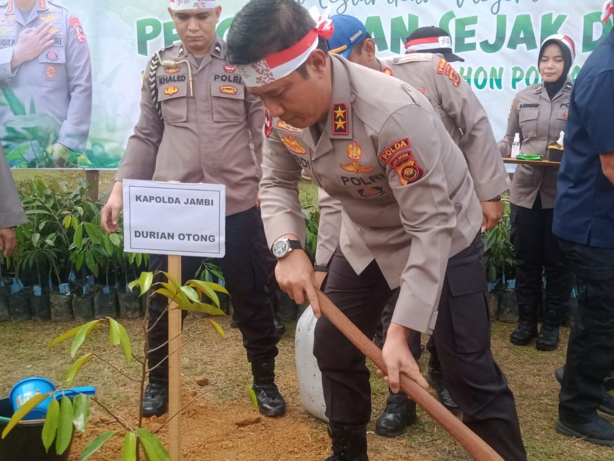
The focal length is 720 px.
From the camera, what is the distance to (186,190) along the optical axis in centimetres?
283

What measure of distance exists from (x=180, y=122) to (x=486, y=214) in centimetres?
161

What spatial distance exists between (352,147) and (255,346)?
180 cm

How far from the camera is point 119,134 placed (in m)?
6.64

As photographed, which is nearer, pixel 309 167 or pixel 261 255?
pixel 309 167

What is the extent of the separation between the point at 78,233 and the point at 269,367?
2.15 m

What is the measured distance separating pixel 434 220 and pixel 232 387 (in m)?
2.45

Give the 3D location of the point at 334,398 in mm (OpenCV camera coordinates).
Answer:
(104, 641, 2726)

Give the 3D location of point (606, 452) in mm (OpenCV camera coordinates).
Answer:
(1409, 1042, 3323)

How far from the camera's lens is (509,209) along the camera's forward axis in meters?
5.89

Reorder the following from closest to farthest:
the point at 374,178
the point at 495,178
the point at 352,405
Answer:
the point at 374,178, the point at 352,405, the point at 495,178

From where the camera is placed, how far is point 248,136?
147 inches

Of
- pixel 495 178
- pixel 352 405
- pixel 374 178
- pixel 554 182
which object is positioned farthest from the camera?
pixel 554 182

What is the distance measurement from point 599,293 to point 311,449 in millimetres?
1525

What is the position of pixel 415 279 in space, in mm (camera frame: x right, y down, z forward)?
(312, 141, 2069)

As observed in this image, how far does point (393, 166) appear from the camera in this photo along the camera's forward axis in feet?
6.83

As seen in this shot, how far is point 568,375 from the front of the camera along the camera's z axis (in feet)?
11.4

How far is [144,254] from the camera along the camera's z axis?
215 inches

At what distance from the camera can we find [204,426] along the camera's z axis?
360 centimetres

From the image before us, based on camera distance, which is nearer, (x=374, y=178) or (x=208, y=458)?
(x=374, y=178)

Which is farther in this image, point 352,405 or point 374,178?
point 352,405

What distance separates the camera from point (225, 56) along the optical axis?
3.71m

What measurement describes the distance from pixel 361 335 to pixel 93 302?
144 inches
